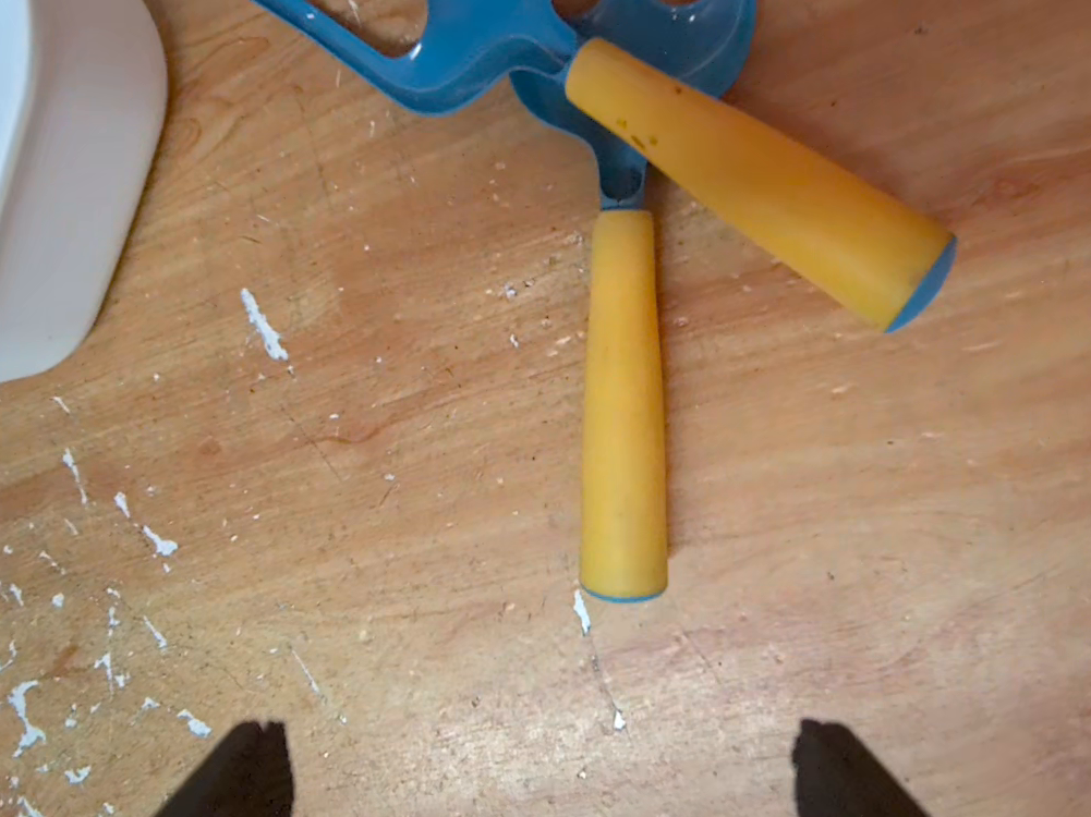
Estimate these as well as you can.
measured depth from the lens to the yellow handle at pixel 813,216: 16.7 centimetres.
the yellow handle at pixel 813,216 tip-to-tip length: 10.3 centimetres.
